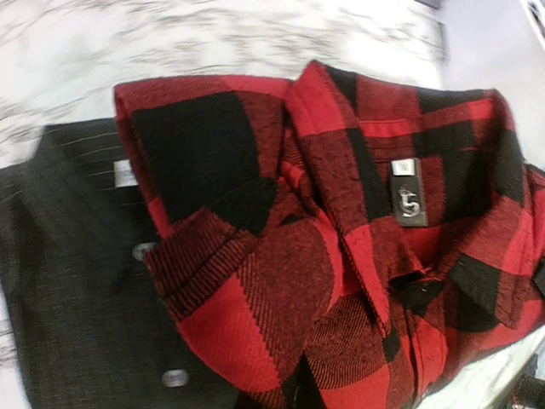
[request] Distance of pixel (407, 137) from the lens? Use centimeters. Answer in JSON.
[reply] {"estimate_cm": 13.7}
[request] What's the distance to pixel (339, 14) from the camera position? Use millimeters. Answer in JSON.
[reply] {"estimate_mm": 289}
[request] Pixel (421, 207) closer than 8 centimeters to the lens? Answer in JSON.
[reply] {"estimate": false}
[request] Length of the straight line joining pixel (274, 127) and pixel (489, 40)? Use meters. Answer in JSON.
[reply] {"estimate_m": 0.360}
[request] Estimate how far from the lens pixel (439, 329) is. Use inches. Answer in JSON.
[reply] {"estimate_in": 5.0}
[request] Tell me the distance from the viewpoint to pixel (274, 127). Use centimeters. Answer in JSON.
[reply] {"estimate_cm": 9.7}
